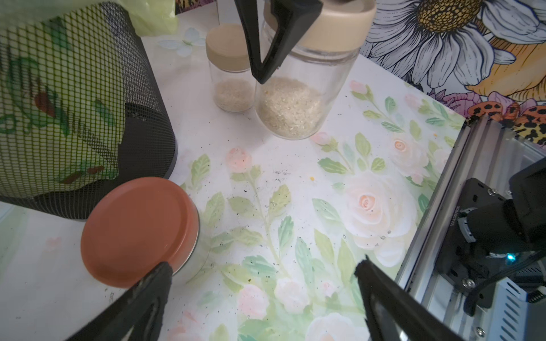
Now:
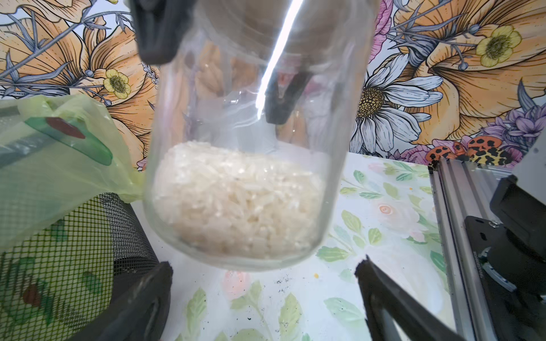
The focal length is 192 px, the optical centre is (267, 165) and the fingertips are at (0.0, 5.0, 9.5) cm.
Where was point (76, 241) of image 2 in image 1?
[85, 60]
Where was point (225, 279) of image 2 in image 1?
[229, 154]
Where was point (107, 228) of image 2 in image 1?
[117, 61]
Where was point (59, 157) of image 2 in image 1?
out of view
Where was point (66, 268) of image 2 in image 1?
[77, 85]
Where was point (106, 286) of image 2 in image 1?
[121, 120]
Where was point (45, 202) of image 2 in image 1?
out of view
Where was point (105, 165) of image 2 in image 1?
out of view
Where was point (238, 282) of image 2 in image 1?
[240, 161]
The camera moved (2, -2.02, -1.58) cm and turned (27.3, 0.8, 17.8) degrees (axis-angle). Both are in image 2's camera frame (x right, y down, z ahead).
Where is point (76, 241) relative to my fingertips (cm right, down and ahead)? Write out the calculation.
Same point in image 1: (85, 60)
Lens distortion: small, but non-square pixels can throw off triangulation
Estimated depth ≈ 16.9 cm
Right of the camera ≈ -16.8 cm
Down from the camera ≈ 6.4 cm
Offset = (right, down, depth) − fingertips = (-16.8, 6.4, 16.9) − (0.0, 5.0, 9.5) = (-16.8, 1.4, 7.4) cm
Between the fingers? no
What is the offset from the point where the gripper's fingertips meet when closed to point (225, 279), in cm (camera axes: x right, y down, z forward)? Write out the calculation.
Same point in image 1: (229, 154)
Lens distortion: small, but non-square pixels can throw off triangulation
Estimated depth ≈ 30.2 cm
Right of the camera ≈ -6.6 cm
Down from the camera ≈ 16.9 cm
Offset = (right, down, depth) − fingertips = (-6.6, 16.9, 30.2) − (0.0, 5.0, 9.5) = (-6.6, 11.9, 20.7) cm
Between the fingers? no
